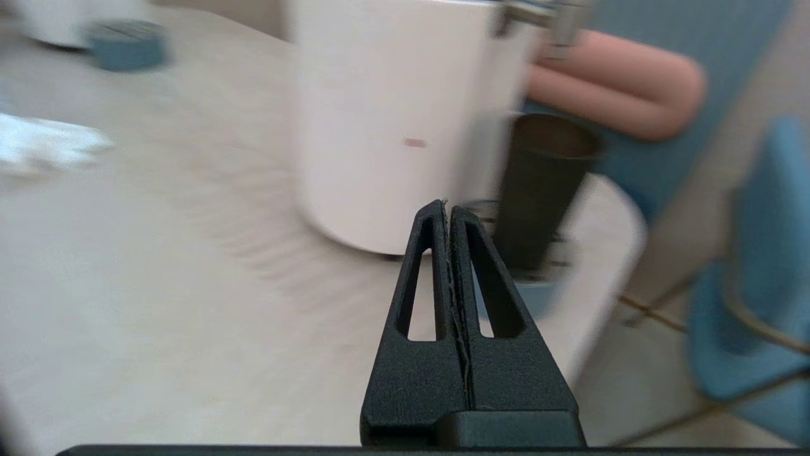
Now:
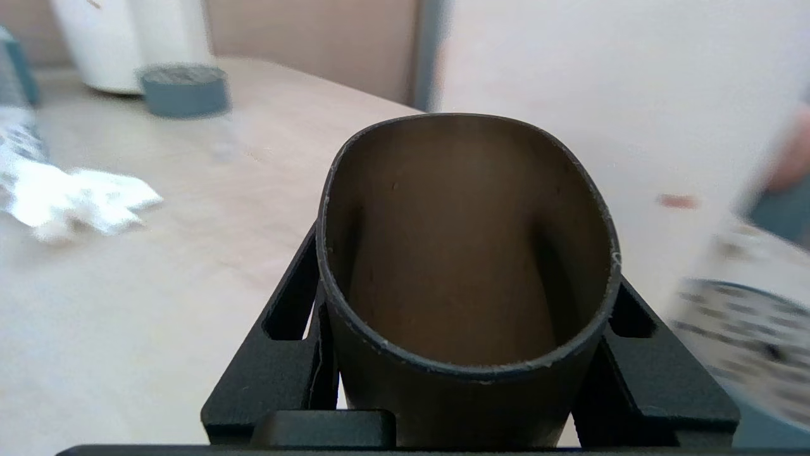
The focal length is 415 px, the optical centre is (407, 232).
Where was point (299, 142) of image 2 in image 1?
[231, 96]
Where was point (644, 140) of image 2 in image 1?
[392, 108]
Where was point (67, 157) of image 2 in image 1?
[21, 106]
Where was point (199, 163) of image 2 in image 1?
[141, 114]
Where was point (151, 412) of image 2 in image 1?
[107, 281]
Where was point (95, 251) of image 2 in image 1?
[59, 183]
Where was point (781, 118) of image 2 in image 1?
[474, 96]
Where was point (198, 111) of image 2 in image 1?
[140, 66]
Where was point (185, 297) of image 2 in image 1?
[130, 215]
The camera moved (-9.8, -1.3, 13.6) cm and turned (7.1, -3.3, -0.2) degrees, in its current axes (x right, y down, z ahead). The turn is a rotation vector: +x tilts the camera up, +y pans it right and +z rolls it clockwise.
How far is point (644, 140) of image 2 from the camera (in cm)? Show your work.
Match in image 1: (392, 108)
Lens distortion: small
With the camera's turn undone = (392, 108) rotated by (-7.1, 3.3, 0.2) degrees = (416, 162)
Disparity in x = 416 - 644 = -228 px
Pixels from centre = 416 - 407 = 9 px
Depth = (focal length * move right - pixels from centre * move ahead) / disparity = (415 * (-9.8) - 9 * 13.6) / (-228) = (-4067 - 122.4) / (-228) = -4189.4 / (-228) = 18.4 cm
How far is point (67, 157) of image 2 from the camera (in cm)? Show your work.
Match in image 1: (21, 106)
Lens distortion: small
With the camera's turn undone = (21, 106) rotated by (-7.1, 3.3, 0.2) degrees = (74, 164)
Disparity in x = 74 - 67 = 7 px, too small to triangulate
Depth by eye ≈ 47.1 cm
